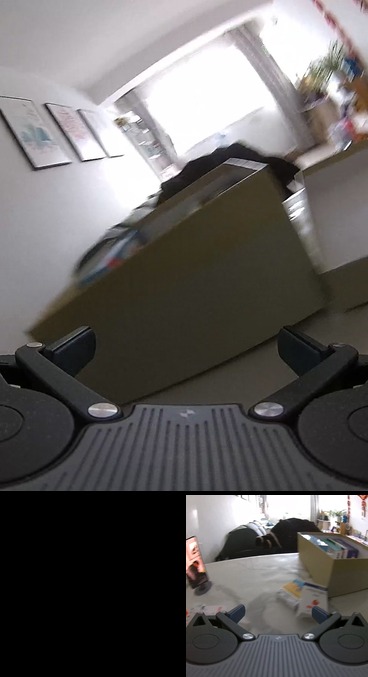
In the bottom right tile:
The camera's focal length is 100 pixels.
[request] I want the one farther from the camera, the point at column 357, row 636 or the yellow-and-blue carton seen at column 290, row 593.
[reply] yellow-and-blue carton seen at column 290, row 593
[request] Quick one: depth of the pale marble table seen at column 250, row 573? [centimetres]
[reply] 38.0
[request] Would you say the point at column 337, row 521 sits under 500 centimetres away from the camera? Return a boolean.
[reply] true
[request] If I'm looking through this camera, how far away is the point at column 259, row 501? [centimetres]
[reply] 296.5
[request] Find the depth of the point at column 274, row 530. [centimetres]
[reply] 89.5
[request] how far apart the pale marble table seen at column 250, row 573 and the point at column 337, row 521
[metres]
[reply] 3.435
